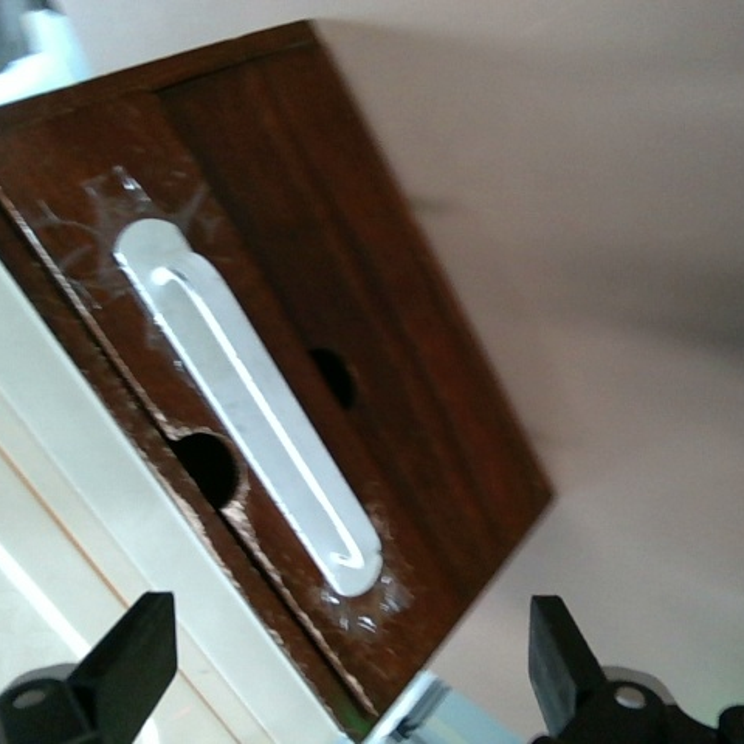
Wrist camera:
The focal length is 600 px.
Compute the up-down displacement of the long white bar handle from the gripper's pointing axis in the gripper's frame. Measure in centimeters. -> 2.3 cm up
